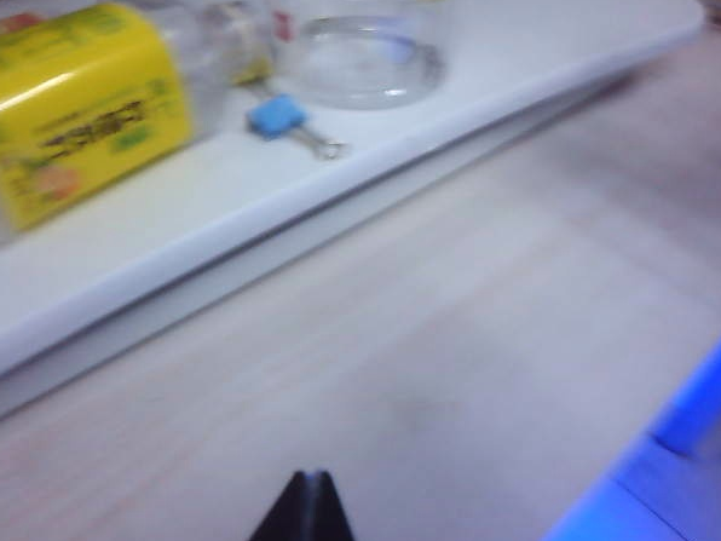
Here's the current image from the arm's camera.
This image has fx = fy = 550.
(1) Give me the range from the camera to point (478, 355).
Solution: 9.6 inches.
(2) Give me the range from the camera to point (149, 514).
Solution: 7.7 inches.
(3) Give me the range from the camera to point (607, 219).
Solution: 12.2 inches.
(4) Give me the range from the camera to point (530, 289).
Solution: 10.7 inches.
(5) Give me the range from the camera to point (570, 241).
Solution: 11.7 inches.
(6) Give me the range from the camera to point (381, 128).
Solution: 10.7 inches.
